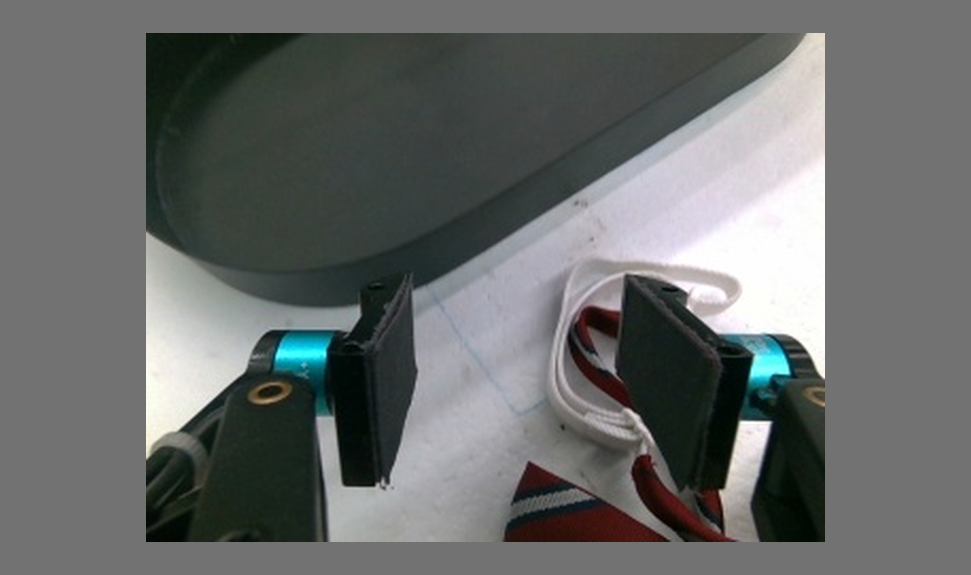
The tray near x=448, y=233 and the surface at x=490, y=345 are 39 millimeters apart.
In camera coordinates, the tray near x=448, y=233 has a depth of 134 millimeters.
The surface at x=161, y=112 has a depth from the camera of 183 millimeters.
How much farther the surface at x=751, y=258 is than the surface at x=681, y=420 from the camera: 79 millimeters.
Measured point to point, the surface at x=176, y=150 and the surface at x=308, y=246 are 76 millimeters apart.
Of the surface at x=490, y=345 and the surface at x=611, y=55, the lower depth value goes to the surface at x=490, y=345.
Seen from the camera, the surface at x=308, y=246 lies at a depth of 163 millimeters.
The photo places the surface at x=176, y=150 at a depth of 182 millimeters.
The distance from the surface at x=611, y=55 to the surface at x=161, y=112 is 187 millimeters.
